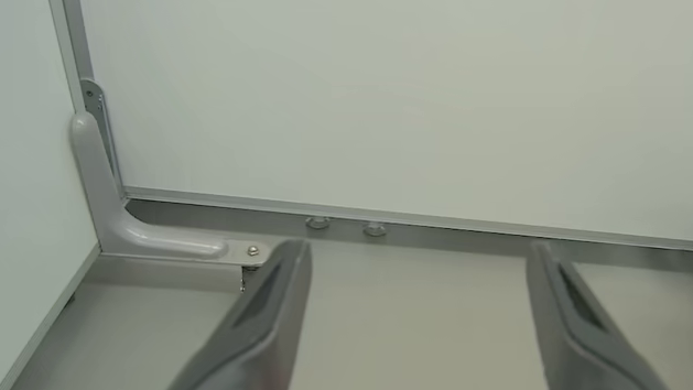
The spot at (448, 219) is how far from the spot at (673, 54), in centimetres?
38.7 cm
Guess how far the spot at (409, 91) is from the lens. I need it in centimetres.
I'd say 75.1 cm.
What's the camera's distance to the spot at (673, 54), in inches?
27.4 in, roughly.
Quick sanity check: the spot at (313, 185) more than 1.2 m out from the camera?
No.
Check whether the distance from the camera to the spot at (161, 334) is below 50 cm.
No.
